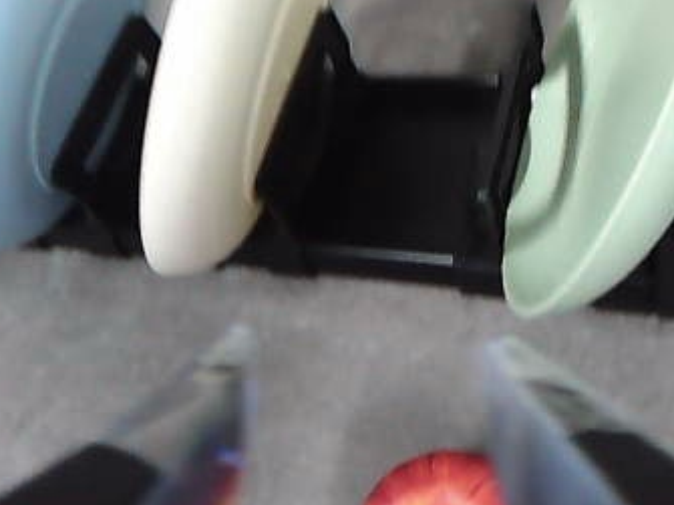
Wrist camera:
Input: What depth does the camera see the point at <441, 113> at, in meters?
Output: Estimated at 0.464 meters.
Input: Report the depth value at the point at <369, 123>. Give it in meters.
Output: Close to 0.478 meters.
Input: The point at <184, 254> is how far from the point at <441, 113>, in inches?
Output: I'd say 6.7 inches.
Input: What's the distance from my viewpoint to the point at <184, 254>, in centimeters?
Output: I'd estimate 35.9 centimeters.
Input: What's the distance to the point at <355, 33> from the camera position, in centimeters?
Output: Somewhere near 52.2 centimeters.
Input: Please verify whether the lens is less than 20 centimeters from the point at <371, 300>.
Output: No
